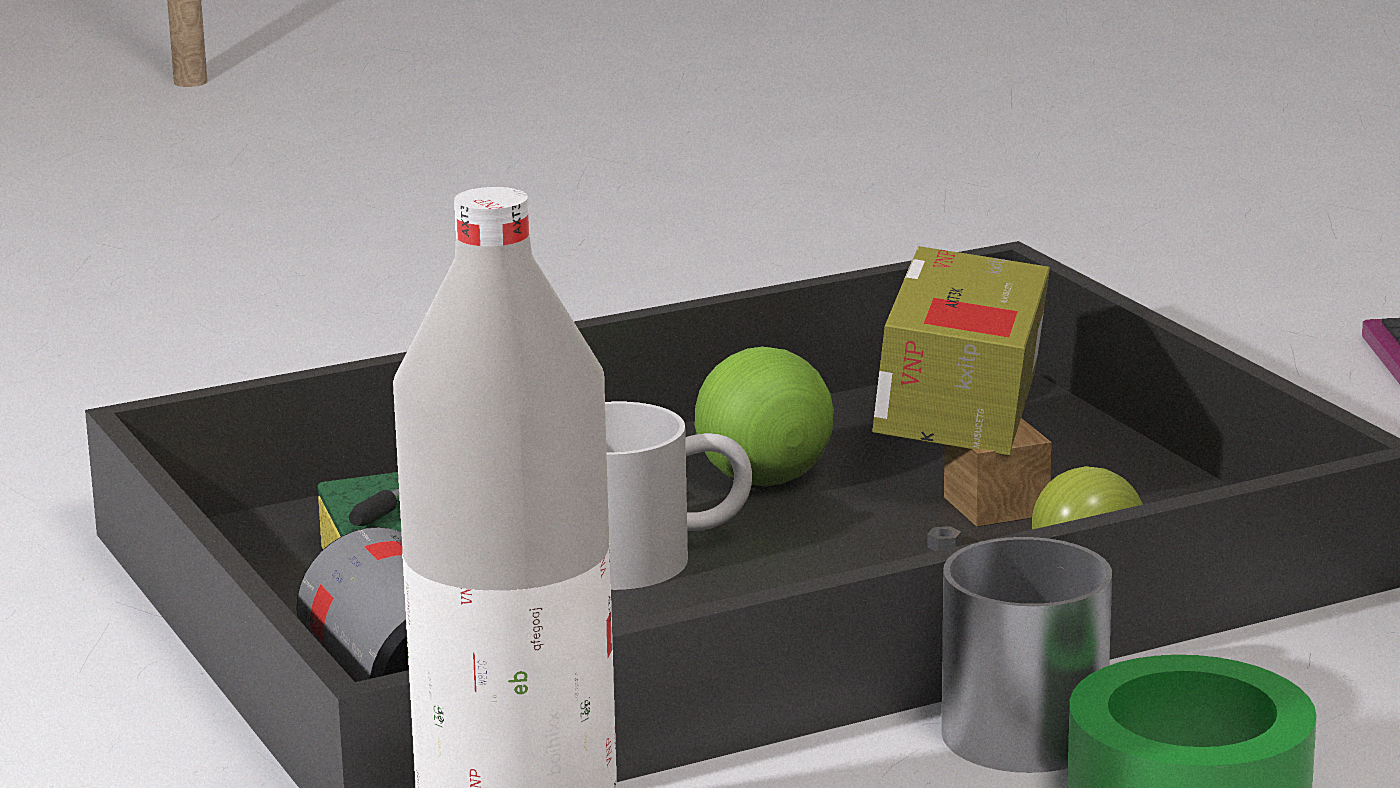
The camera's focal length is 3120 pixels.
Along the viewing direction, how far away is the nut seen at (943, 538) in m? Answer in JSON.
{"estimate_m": 1.69}

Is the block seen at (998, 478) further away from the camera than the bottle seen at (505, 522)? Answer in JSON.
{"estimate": true}

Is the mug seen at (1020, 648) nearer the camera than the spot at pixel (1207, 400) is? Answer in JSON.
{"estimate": true}

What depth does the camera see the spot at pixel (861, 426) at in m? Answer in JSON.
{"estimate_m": 1.86}

